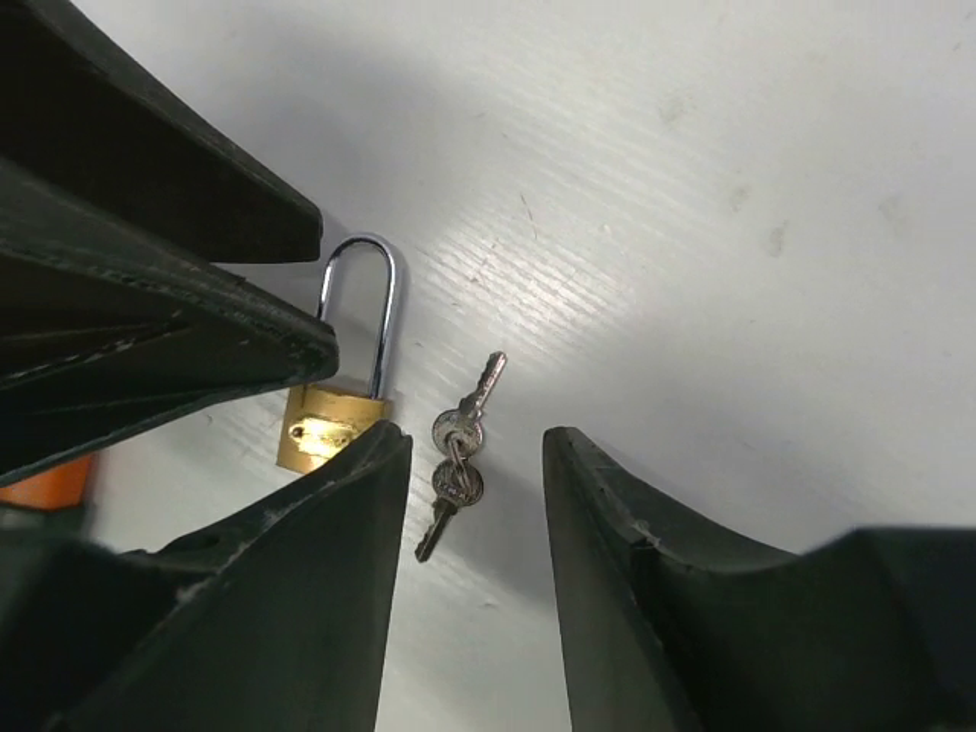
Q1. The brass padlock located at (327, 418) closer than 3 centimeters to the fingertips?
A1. No.

